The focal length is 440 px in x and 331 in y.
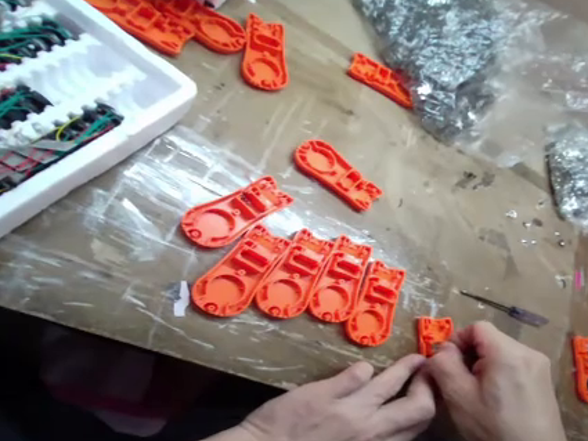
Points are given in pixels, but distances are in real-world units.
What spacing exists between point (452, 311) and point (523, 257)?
0.15 metres

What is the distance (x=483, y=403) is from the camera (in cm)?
27.4

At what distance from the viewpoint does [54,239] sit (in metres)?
0.27

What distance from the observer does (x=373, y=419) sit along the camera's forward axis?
0.28 meters

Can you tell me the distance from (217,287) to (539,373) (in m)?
0.24

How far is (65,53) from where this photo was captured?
0.28m

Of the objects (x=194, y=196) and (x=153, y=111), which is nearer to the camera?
(x=153, y=111)

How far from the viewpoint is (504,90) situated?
19.49 inches

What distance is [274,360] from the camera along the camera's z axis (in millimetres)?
299

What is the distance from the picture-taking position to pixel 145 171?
12.17 inches

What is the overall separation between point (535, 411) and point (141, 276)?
283 mm

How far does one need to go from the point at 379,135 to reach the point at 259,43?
0.15 meters

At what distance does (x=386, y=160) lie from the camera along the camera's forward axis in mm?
420

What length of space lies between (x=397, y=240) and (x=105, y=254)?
0.787 ft

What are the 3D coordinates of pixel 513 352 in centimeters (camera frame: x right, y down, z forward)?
(15.5, 12.4, 28.9)

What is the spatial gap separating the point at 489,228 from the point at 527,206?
0.273 feet

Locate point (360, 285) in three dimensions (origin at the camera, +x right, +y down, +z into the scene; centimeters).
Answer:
(5.5, 7.0, 34.6)

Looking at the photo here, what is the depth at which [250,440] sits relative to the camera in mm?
267

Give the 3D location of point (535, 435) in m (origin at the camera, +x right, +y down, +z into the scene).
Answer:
(0.156, 0.185, 0.259)
